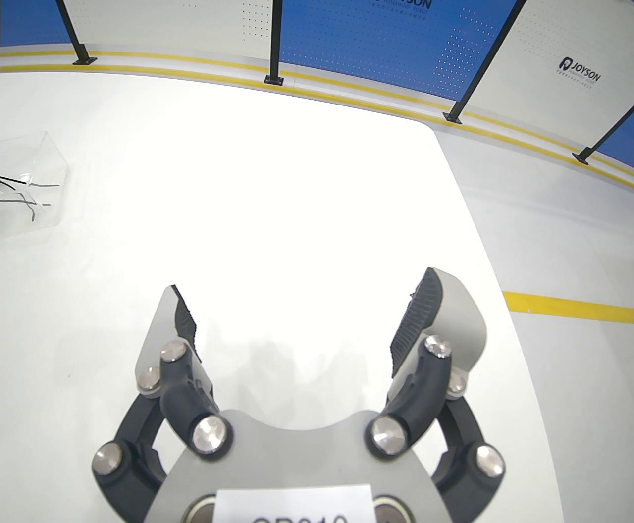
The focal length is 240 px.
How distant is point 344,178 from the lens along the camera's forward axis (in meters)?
0.314

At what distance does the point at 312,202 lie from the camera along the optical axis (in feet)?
0.921

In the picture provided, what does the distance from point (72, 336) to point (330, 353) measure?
7.49 inches

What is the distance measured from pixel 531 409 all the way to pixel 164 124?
1.654 ft

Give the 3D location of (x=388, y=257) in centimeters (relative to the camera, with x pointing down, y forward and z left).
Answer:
(-0.2, 25.3, -8.3)

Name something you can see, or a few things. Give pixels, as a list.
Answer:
- small clear plastic box (47, 148)

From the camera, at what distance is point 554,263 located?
4.340ft

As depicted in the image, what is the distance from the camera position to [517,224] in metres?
1.444

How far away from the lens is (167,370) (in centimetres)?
7.6

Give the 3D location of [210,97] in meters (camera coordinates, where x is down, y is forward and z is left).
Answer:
(-0.254, 0.371, 0.154)

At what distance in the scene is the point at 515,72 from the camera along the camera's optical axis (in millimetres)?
1666

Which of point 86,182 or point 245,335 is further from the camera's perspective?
point 86,182

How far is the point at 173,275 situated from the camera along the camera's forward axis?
20.8cm

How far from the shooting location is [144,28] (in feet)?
4.950

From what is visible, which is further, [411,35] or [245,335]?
[411,35]

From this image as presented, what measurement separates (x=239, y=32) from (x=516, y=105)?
224.5cm

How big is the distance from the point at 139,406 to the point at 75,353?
146 mm
